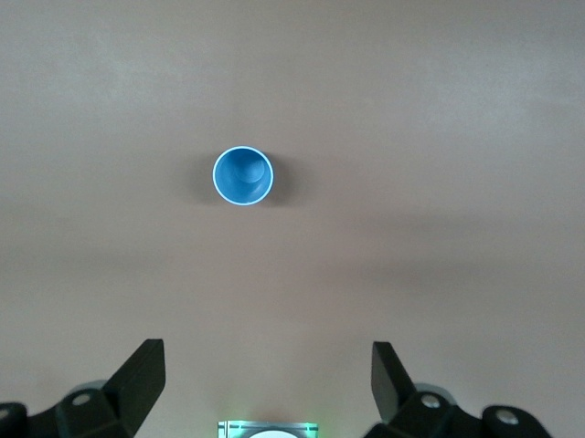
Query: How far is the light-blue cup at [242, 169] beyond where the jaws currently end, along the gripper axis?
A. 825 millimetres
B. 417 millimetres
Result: B.
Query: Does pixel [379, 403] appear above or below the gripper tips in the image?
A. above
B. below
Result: B.
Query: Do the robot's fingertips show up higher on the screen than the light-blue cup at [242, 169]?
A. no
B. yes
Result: A.
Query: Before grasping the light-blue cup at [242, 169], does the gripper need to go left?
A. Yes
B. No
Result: A.
